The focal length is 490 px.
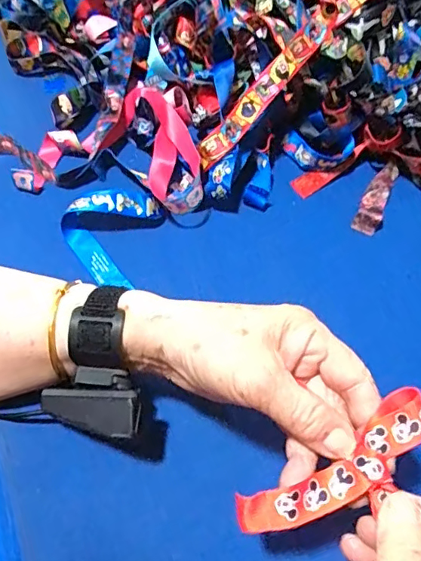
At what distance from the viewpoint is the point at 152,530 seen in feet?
1.036

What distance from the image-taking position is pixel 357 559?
10.49 inches

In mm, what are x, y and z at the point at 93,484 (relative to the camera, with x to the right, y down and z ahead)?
(-80, 138, 325)

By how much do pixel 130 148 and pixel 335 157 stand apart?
0.185 m

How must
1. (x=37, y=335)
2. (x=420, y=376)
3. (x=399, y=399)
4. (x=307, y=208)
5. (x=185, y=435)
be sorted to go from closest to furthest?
(x=399, y=399) < (x=37, y=335) < (x=185, y=435) < (x=420, y=376) < (x=307, y=208)

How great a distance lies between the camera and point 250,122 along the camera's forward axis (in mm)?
419

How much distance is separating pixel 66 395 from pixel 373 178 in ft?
1.064

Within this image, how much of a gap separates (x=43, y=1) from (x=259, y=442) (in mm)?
467

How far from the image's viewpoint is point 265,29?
45.3cm

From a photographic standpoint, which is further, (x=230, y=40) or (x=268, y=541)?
(x=230, y=40)

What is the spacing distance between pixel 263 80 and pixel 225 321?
227 millimetres

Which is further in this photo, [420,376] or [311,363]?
[420,376]

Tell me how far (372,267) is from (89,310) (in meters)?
0.248

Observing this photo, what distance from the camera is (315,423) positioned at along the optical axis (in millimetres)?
267

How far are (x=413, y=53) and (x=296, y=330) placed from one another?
29.0 centimetres

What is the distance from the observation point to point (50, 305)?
311mm

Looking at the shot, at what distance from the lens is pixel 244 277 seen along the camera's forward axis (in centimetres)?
43.1

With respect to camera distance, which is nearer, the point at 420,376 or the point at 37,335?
the point at 37,335

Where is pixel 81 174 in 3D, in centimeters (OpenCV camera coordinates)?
(-11.6, -9.3, 43.3)

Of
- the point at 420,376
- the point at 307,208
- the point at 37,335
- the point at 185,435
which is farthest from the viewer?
the point at 307,208

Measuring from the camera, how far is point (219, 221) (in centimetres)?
42.9

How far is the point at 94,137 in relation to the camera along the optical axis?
44.2cm

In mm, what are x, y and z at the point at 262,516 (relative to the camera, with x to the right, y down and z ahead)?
(26, 124, 259)
